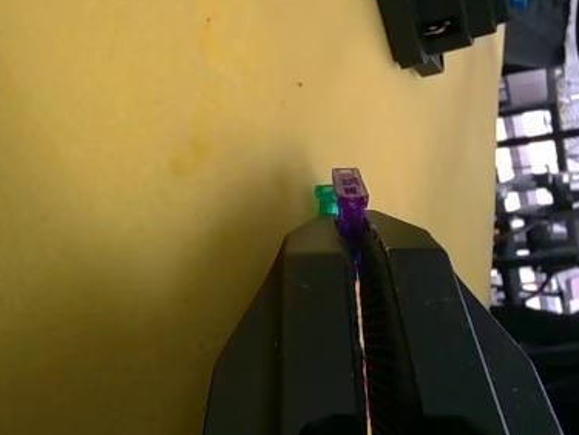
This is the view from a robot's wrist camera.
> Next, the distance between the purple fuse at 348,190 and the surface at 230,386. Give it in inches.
1.7
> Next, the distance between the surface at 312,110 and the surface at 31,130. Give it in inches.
2.7
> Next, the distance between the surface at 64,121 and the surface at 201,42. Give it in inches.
1.2
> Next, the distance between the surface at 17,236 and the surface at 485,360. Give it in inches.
2.0
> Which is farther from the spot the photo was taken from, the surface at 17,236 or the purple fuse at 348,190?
purple fuse at 348,190
